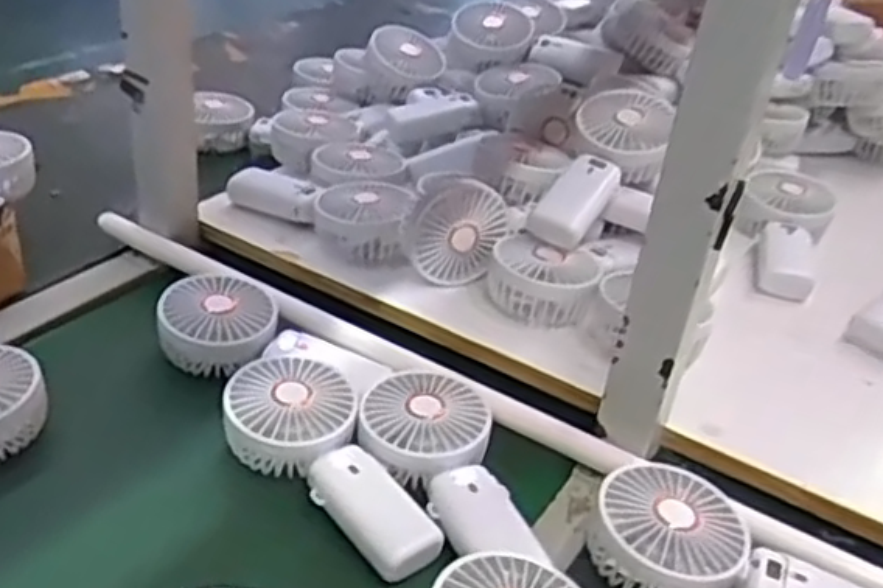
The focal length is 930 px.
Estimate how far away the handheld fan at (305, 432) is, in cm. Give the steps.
Edge pixels: (255, 360), (391, 583)
Actual size ≈ 16.9 cm
Size in the image = √((391 - 255)² + (583 - 360)²) = 261 px
Depth = focal length · actual size / size in the image = 930 · 16.9 / 261 = 60.2 cm
